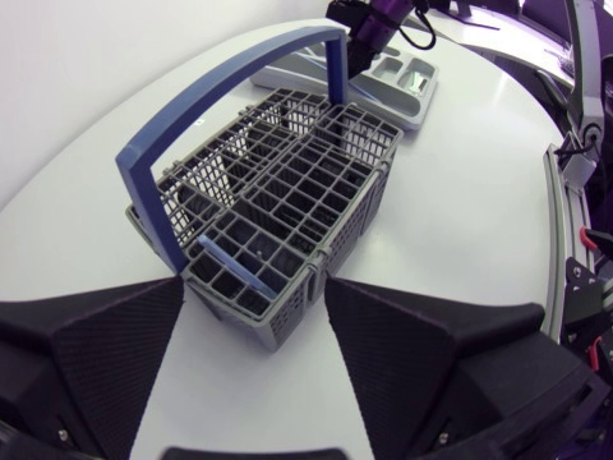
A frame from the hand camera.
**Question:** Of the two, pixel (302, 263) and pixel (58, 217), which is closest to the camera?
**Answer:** Should be pixel (302, 263).

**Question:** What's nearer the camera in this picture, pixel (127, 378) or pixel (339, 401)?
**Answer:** Closer: pixel (127, 378)

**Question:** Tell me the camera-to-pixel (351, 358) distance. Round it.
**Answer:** About 10 centimeters from the camera.

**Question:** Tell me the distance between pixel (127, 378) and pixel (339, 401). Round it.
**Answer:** Close to 22 centimeters.

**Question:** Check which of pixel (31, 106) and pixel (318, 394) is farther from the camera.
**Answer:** I think pixel (31, 106).

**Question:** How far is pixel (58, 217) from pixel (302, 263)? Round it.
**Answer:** Approximately 42 centimeters.

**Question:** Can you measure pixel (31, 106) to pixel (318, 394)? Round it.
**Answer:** Approximately 68 centimeters.

